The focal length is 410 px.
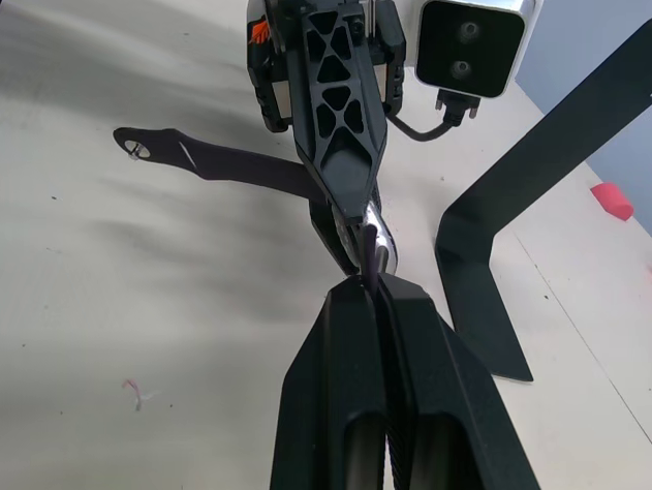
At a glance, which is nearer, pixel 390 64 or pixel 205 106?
pixel 390 64

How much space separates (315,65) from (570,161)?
19.9cm

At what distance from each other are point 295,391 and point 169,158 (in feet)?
0.365

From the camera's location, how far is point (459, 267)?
0.926 ft

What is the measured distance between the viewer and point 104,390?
0.424 ft

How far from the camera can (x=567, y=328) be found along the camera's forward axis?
30.7cm

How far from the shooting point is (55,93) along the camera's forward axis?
0.199 meters

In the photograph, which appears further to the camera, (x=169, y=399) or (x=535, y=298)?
(x=535, y=298)

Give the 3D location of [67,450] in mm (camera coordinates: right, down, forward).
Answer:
(-74, 59, 115)

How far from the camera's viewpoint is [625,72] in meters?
0.207

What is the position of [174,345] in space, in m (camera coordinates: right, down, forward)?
(-0.056, 0.037, 0.149)

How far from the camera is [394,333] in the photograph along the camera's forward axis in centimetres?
7.0

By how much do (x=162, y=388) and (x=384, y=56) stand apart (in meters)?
0.144

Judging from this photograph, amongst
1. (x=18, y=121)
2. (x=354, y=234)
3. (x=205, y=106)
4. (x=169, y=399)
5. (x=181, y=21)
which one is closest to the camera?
(x=354, y=234)

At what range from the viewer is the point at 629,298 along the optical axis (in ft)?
1.338

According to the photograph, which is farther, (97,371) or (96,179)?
(96,179)

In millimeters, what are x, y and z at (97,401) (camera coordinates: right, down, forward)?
(-72, 49, 126)

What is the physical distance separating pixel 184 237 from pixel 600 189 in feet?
2.067

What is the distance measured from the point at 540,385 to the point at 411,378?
0.228 m

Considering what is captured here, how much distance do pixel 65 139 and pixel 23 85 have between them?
0.038m

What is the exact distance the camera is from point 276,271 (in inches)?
7.73

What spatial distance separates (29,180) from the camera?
0.162m

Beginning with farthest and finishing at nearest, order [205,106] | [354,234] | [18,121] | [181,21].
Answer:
[181,21], [205,106], [18,121], [354,234]
